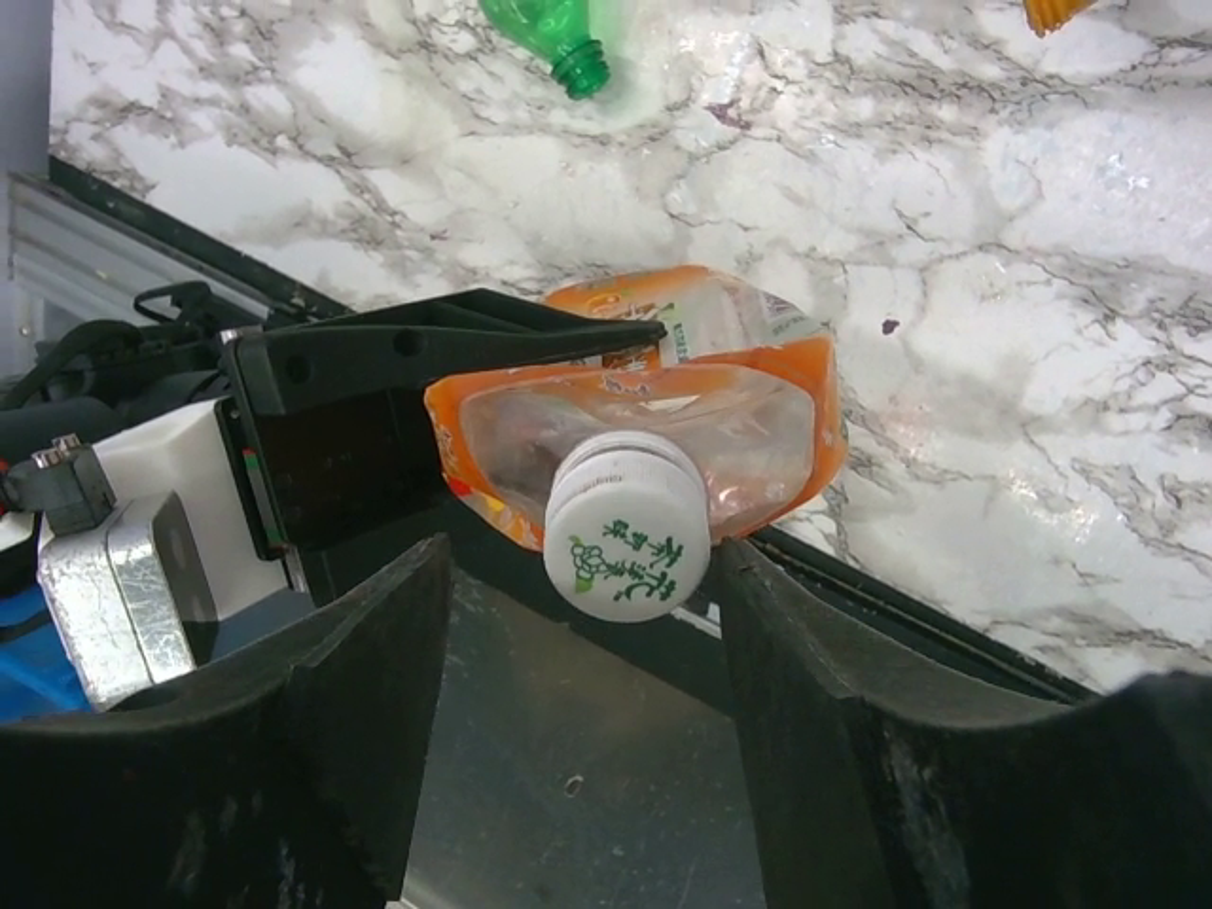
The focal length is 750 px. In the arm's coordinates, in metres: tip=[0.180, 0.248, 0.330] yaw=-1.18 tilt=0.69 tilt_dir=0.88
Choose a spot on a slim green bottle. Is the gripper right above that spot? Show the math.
Slim green bottle: pixel (582, 67)
Going straight down, the gripper lands at: (582, 557)
Gap right in the image ≈ -0.118 m
Gap up in the image ≈ 0.157 m
Image right, in the arm's axes = (cos(yaw), sin(yaw)) = (cos(-1.18), sin(-1.18)) = (0.381, -0.925)
Image up, in the arm's axes = (-sin(yaw), cos(yaw)) = (0.925, 0.381)
Move = gap right · image right + gap up · image up = -0.118 · (0.381, -0.925) + 0.157 · (0.925, 0.381) = (0.100, 0.169) m
Goal = tip + move = (0.180, 0.248) + (0.100, 0.169) = (0.280, 0.417) m
Length of the move = √(0.100² + 0.169²) = 0.196 m
Lined up (within 0.02 m)? 0.196 ≥ 0.02, so no
